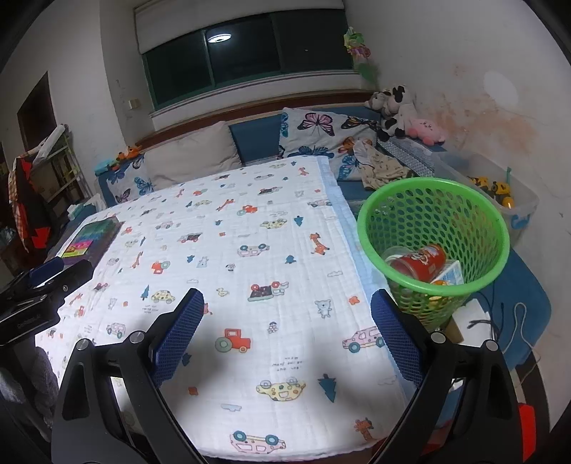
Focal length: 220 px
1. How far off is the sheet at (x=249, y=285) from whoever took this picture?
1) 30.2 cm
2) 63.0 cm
1
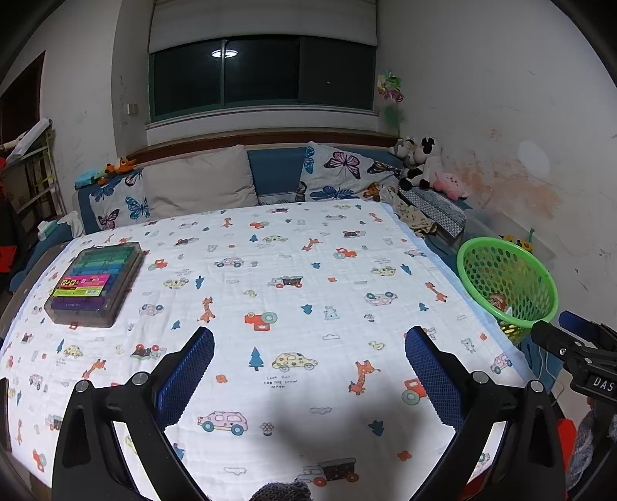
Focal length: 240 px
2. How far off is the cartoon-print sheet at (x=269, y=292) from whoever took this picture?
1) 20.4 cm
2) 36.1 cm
2
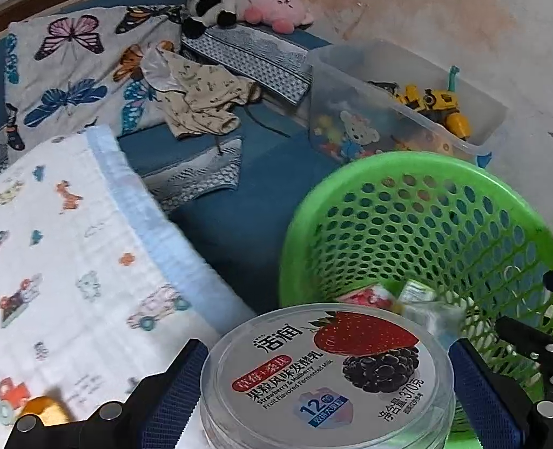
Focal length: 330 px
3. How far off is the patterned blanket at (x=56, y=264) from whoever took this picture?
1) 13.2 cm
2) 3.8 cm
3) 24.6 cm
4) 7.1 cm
3
